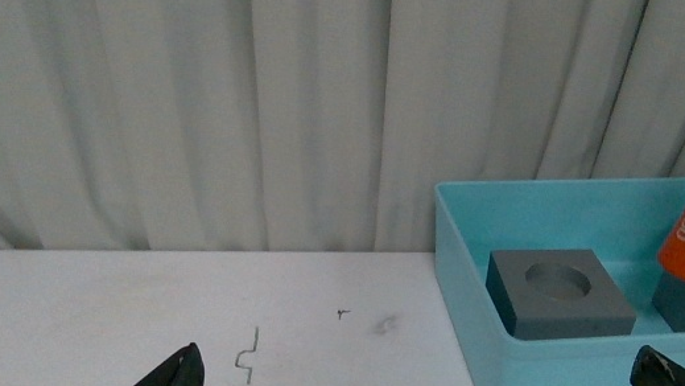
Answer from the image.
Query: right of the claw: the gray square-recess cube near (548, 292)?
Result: yep
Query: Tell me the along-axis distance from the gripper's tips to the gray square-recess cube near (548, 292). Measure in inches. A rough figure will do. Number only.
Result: 11
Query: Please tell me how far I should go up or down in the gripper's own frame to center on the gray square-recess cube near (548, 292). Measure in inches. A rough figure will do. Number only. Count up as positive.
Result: -7
